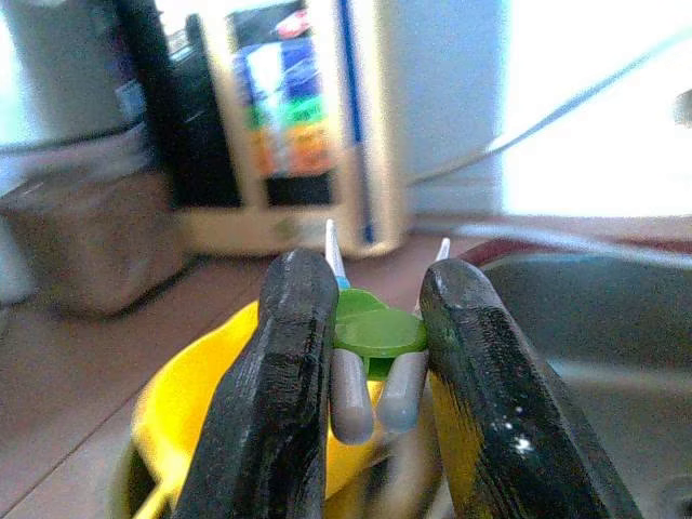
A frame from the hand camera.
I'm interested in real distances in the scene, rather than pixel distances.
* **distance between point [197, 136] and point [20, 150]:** 13.4 cm
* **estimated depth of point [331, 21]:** 31.7 cm
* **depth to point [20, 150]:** 34.0 cm
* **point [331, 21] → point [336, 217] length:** 15.3 cm
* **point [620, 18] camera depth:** 39.9 cm
